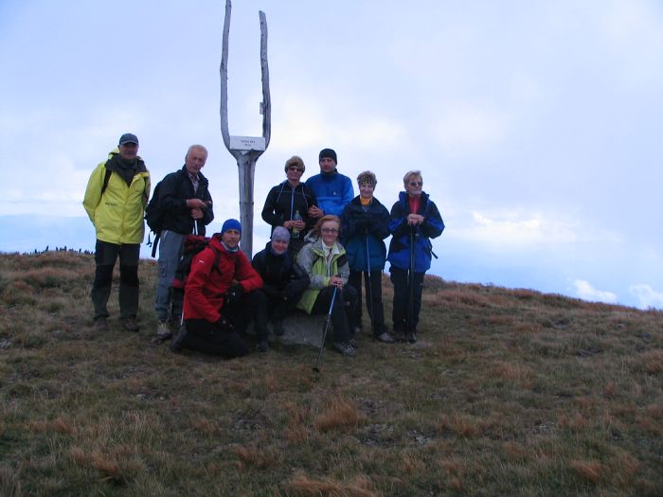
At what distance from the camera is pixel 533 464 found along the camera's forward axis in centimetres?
460

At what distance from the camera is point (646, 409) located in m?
5.79

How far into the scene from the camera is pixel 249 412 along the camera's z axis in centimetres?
584

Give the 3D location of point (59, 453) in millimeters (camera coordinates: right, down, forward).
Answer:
(-2267, 1711, 4711)

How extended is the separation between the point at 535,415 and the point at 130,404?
419 centimetres

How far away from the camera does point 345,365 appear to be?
7.56m

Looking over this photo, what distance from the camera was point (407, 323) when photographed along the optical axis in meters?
8.98

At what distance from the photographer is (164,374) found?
6859 millimetres

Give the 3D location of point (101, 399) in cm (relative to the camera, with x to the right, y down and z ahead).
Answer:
(-243, 159, 599)

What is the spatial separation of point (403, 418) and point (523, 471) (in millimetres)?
1415

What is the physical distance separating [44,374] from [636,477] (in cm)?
620

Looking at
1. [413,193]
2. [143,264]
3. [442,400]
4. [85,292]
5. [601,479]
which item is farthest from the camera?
[143,264]

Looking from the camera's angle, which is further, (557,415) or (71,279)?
(71,279)

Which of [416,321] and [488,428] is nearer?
[488,428]

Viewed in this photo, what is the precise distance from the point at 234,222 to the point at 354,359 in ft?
8.21

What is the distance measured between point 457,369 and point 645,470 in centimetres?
306

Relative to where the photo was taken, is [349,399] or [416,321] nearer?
[349,399]

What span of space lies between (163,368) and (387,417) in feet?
9.79

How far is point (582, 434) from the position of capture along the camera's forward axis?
5215 millimetres

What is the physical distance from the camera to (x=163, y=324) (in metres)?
8.20

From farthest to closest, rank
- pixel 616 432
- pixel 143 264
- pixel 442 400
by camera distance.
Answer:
pixel 143 264
pixel 442 400
pixel 616 432

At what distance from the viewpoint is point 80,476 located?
4398 millimetres

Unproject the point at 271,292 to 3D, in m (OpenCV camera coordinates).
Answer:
(-0.88, 0.65, 8.30)
